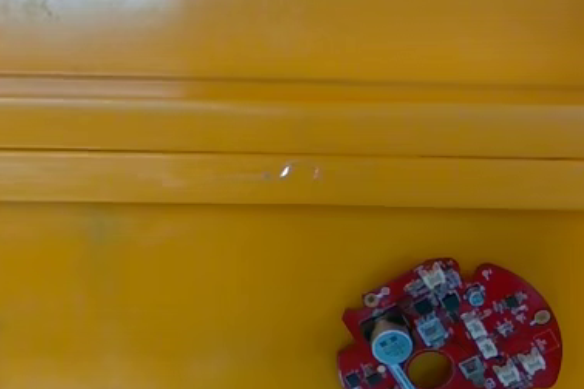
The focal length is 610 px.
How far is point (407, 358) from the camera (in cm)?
26.2
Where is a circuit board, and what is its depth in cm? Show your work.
Location: (495, 337)
Opposite edges: (340, 375), (560, 333)
Size in the image = √((560 - 340)² + (375 - 333)²) = 224 px
Physical size ≈ 9.2 cm
Distance from the camera = focal length · physical size / size in the image = 610 · 9.2 / 224 = 25.1 cm
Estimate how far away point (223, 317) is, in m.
0.262
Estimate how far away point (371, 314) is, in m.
0.255
